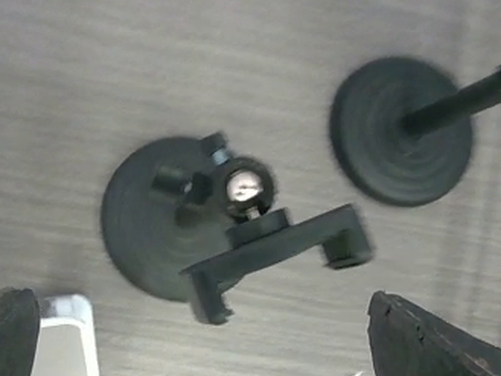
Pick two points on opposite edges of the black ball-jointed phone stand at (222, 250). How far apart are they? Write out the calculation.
Actual span ≈ 6.3 cm
Edge pixels: (192, 307), (267, 169)
Span in the image = √((267 - 192)² + (307 - 169)²) = 157 px
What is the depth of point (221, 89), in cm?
42.4
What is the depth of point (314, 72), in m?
0.437
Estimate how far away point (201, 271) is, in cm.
22.6
